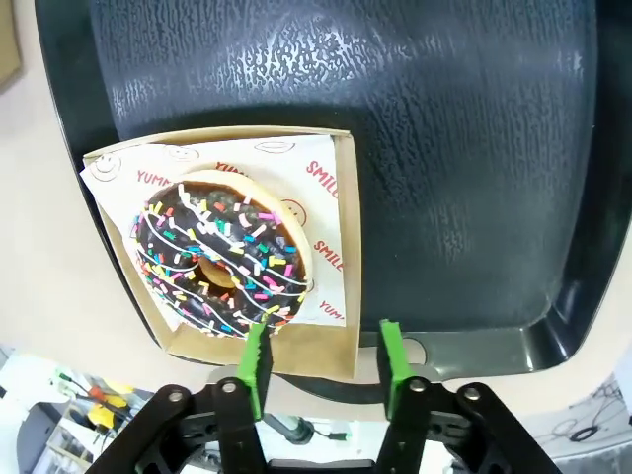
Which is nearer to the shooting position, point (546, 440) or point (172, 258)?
point (172, 258)

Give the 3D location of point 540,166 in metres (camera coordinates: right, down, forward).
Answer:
(0.106, -0.038, 0.147)

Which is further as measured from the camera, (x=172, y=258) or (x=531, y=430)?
(x=531, y=430)

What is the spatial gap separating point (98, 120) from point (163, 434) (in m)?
0.164

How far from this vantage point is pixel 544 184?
0.498 ft

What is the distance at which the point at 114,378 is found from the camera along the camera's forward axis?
34.4 cm

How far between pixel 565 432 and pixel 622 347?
227.5 cm

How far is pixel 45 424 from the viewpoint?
3078mm

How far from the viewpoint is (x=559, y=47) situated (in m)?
0.115

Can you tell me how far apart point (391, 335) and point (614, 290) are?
178 millimetres

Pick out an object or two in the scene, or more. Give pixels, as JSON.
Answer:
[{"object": "purple donut", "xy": [258, 248]}]

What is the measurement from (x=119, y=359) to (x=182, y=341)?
0.158 m

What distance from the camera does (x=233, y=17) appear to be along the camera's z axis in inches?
5.20

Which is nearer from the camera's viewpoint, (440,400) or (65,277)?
(440,400)

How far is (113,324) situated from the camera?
279mm

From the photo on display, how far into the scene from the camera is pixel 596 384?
23.2cm

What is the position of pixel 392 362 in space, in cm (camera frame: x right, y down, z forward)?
(2.3, 3.8, 11.1)

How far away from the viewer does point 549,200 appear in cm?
15.6
